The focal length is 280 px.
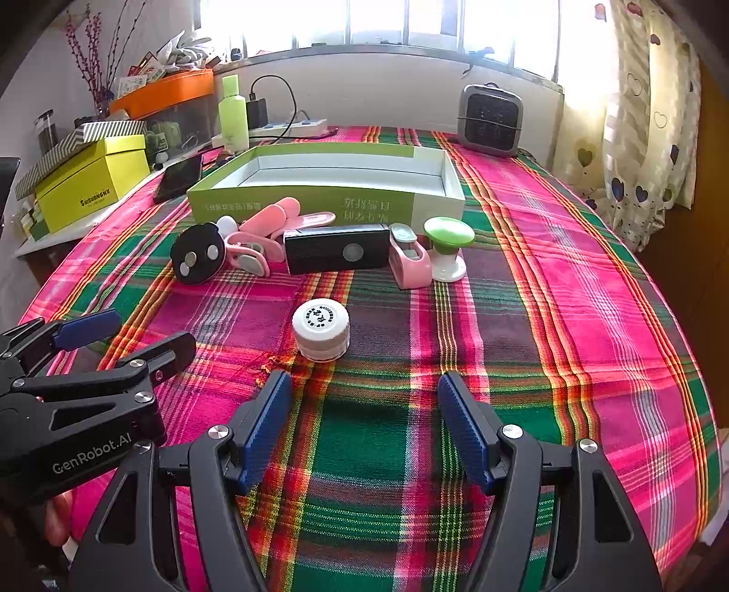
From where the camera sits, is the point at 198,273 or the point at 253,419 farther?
the point at 198,273

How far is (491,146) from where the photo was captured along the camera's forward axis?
0.41 m

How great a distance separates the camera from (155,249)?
0.693 feet

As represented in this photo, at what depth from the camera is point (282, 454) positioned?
0.332 feet

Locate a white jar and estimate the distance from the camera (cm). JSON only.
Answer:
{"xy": [320, 328], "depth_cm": 12.6}

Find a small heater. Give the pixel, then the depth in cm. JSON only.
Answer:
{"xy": [490, 119], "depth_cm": 37.6}

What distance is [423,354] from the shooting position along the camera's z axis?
0.14 m

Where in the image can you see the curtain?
[638,114]

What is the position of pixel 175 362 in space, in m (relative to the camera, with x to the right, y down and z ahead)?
(-0.088, 0.027, 0.109)

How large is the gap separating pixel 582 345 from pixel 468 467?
125 mm

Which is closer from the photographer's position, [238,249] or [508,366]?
[508,366]

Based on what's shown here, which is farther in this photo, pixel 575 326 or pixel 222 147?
pixel 222 147

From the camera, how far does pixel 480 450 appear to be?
0.07m

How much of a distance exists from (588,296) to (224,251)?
0.27 metres

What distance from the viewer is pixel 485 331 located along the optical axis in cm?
14.7

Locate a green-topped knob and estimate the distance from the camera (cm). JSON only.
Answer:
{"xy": [449, 246], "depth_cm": 15.6}

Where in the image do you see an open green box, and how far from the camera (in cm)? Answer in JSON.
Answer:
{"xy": [327, 201], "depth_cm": 20.0}

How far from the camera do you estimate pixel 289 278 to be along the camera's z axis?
178 millimetres

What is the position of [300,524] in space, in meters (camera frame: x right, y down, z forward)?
(-0.023, 0.082, 0.080)

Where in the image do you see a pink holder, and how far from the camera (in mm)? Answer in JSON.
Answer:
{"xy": [410, 260], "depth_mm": 157}

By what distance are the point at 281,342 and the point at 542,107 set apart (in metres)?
0.83

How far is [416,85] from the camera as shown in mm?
521

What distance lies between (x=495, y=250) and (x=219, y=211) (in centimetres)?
23.7
